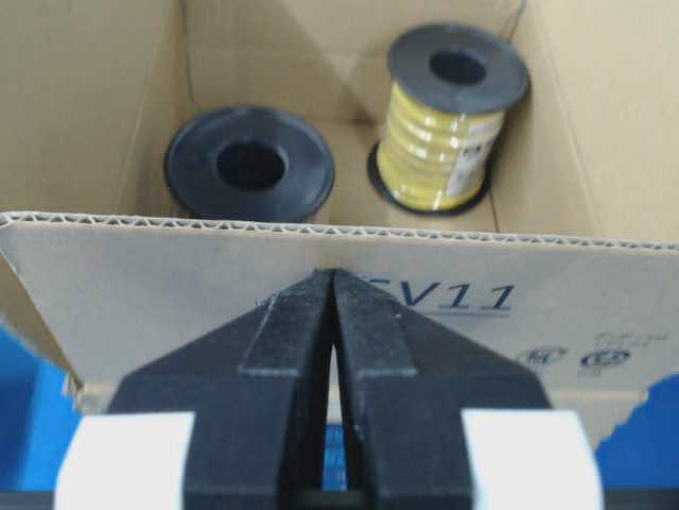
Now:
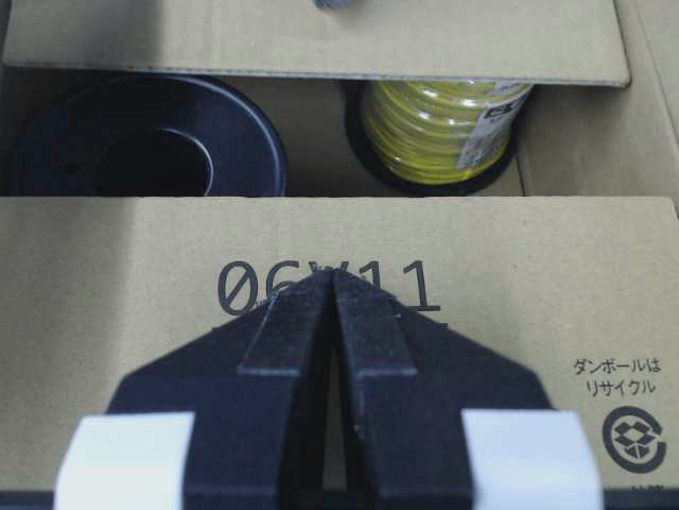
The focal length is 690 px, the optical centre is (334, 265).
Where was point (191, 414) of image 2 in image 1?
on the gripper
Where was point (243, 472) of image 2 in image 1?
on the gripper
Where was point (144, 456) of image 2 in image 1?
on the gripper
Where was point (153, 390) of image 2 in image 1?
on the gripper
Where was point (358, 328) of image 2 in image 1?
on the gripper
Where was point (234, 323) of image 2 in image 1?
on the gripper
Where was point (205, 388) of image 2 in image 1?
on the gripper
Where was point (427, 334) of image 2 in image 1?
on the gripper
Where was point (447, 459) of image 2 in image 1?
on the gripper
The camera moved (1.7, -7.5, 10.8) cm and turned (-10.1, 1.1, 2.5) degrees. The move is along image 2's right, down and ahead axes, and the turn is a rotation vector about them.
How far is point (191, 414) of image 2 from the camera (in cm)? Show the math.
Same point in image 1: it moves with the camera, so can't triangulate
Depth: about 8.5 cm
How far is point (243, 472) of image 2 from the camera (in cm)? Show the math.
Same point in image 1: it moves with the camera, so can't triangulate
Depth: about 7.7 cm
